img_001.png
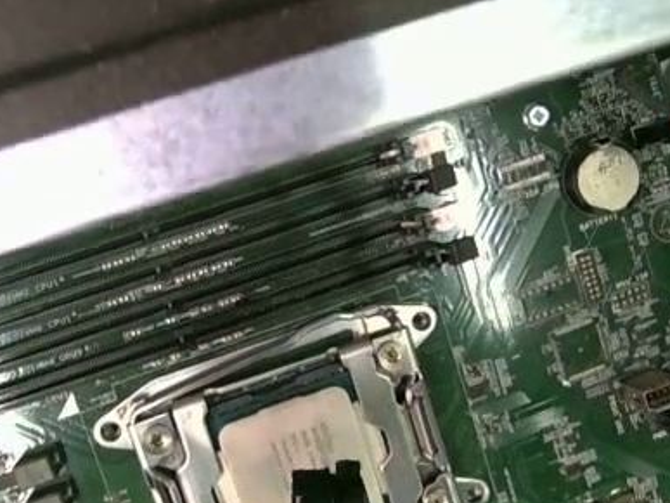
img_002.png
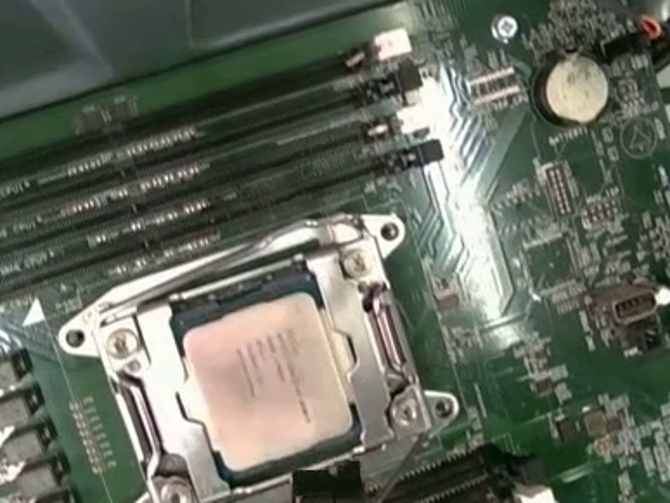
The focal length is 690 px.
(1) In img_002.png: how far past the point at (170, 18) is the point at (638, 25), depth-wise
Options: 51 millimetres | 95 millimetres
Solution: 51 millimetres
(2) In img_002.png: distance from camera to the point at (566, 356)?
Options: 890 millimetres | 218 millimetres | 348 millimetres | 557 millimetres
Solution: 218 millimetres
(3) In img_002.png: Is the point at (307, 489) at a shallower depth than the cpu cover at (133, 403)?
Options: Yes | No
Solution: Yes
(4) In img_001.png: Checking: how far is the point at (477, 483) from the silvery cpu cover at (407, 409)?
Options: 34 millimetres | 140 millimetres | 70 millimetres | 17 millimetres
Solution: 34 millimetres
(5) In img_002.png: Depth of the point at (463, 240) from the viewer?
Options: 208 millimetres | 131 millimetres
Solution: 208 millimetres
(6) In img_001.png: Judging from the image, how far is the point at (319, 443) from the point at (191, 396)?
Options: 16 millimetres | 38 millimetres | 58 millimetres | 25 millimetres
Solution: 38 millimetres
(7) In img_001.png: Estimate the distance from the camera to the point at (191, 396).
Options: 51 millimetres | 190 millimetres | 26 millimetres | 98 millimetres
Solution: 190 millimetres
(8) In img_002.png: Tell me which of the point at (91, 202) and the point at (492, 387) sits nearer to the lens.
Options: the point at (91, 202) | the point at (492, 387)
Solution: the point at (91, 202)
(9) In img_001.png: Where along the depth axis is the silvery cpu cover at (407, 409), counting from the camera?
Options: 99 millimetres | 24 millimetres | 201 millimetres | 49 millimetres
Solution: 201 millimetres
